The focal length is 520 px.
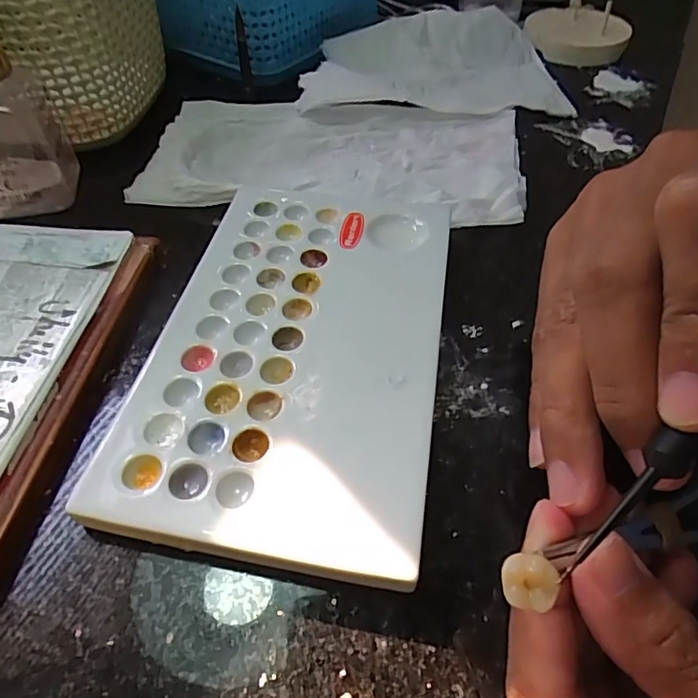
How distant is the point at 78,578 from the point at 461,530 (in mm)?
103

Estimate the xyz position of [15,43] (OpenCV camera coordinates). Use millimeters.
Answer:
(-140, -129, 220)

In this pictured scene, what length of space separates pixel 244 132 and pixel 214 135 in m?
0.018

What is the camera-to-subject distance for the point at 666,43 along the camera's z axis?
499 mm

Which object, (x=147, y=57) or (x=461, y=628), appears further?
(x=147, y=57)

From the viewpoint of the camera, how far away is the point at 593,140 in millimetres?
279

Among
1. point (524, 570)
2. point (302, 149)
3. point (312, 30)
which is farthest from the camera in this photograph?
point (312, 30)

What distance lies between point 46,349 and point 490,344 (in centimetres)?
15.0

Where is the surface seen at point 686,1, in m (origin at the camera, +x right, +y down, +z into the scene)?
(0.312, -0.321, 0.481)

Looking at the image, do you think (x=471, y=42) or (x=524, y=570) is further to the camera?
(x=471, y=42)

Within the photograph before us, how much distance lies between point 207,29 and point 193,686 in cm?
33.7

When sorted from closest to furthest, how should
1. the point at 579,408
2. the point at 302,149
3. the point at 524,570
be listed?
the point at 524,570
the point at 579,408
the point at 302,149

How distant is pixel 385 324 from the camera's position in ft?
0.593

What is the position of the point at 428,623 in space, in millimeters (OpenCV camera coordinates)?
(20, 69, 130)

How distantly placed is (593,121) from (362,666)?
0.956 feet

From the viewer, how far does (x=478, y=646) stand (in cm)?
12.7

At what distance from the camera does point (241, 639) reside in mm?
128

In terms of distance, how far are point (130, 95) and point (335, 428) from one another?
218 millimetres

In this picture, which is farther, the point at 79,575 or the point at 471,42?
the point at 471,42

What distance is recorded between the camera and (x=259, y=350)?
173mm

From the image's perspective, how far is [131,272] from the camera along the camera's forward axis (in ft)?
0.656

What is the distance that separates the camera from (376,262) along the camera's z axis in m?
0.200

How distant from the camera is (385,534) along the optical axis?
0.133m
